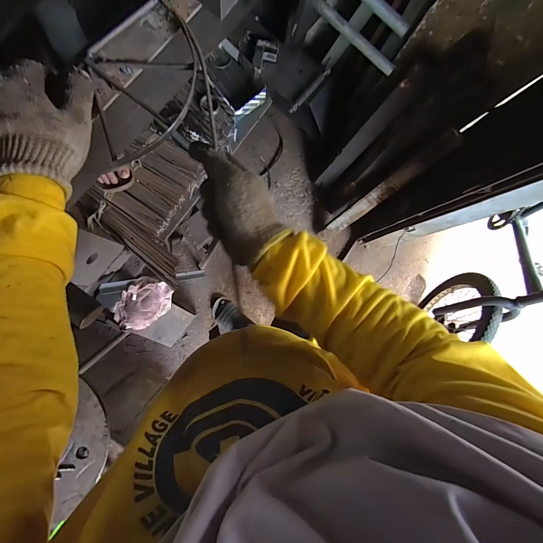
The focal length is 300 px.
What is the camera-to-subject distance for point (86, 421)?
16.40 inches

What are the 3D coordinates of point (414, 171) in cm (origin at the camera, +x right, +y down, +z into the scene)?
(45.9, -32.2, 95.0)

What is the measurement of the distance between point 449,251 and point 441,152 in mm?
666

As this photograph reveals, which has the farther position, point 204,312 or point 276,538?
point 204,312

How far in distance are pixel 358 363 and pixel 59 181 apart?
342mm

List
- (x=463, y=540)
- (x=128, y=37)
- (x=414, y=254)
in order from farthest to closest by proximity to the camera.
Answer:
1. (x=414, y=254)
2. (x=128, y=37)
3. (x=463, y=540)

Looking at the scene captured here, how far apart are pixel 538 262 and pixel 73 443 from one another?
1.498 m

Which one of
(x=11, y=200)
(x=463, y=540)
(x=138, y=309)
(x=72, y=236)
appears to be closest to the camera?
(x=463, y=540)

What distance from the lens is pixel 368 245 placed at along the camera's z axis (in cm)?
129.0

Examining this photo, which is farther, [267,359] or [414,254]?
[414,254]

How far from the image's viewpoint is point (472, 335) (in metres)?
1.000

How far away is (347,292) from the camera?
0.297 meters

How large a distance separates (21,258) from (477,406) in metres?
0.378

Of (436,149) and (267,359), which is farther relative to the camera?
(436,149)

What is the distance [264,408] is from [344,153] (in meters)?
1.052

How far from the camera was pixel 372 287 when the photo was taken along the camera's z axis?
1.017ft

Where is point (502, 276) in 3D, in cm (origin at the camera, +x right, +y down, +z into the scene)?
(86.2, 1.8, 110.3)

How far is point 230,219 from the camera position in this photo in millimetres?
289

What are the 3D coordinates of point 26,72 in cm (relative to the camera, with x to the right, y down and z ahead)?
(-23.6, -19.2, 28.4)

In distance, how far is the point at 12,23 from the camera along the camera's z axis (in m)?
0.481

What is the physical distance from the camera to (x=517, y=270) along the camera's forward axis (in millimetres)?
1056

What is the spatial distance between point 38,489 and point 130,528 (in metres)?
0.082

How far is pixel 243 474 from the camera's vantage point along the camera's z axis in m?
0.177
